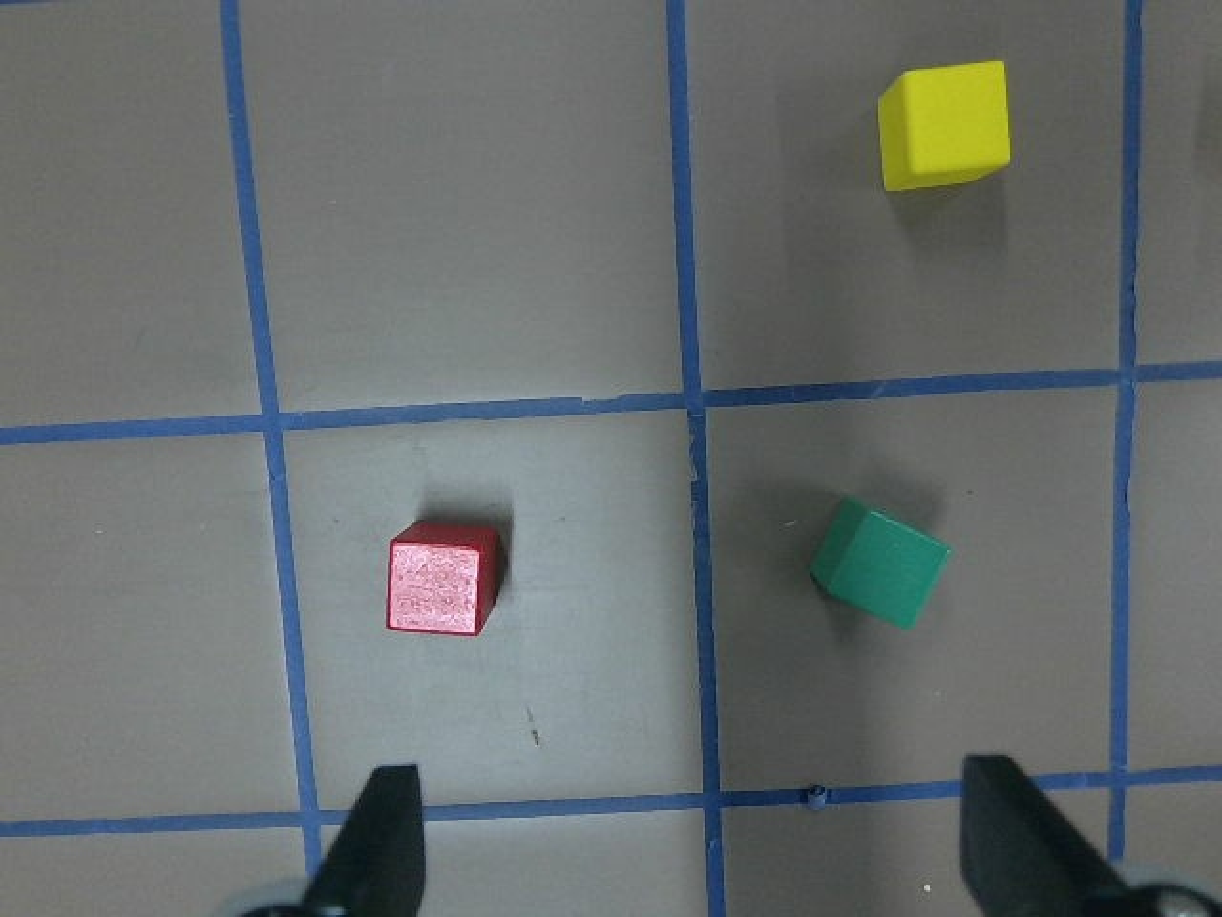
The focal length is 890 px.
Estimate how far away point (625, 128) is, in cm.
48.7
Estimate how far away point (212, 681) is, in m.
0.528
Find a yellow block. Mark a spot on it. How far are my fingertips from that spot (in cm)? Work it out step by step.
Where the fingertips would meet: at (684, 779), depth ≈ 16.0 cm
Yellow block: at (944, 115), depth ≈ 43.6 cm
Forward = object depth - fingertip depth = 43.6 - 16.0 = 27.6 cm
Right of the fingertips ≈ 14.9 cm
Down from the fingertips ≈ -22.8 cm
Distance = √(forward² + right² + down²) = √(27.6² + 14.9² + (-22.8)²) = 38.8 cm
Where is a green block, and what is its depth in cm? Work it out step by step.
Pixel: (875, 564)
Edges: (825, 538), (931, 591)
Size in the image = √((931 - 825)² + (591 - 538)²) = 119 px
Actual size ≈ 6.1 cm
Distance = focal length × actual size / size in the image = 890 × 6.1 / 119 = 45.6 cm
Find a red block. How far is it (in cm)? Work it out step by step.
Pixel: (443, 583)
Edges: (439, 633), (446, 525)
Size in the image = √((446 - 439)² + (633 - 525)²) = 108 px
Actual size ≈ 6.1 cm
Distance = focal length × actual size / size in the image = 890 × 6.1 / 108 = 50.3 cm
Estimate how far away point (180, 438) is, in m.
0.510
